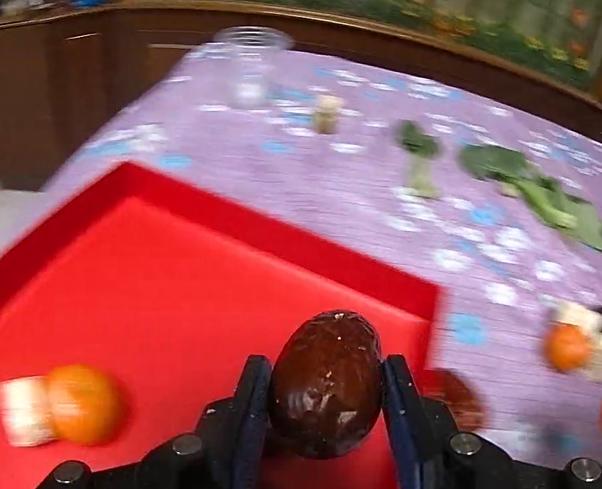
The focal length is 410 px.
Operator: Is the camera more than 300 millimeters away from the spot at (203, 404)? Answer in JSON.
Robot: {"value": false}
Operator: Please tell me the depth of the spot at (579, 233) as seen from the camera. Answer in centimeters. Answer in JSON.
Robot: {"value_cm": 37.0}
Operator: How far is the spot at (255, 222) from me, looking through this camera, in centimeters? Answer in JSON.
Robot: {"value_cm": 25.5}
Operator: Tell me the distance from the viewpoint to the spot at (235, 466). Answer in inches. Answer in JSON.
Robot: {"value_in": 2.9}
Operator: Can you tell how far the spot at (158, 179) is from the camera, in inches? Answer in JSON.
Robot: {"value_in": 10.5}
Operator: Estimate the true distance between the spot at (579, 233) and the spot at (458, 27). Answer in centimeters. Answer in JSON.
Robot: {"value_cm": 110.9}
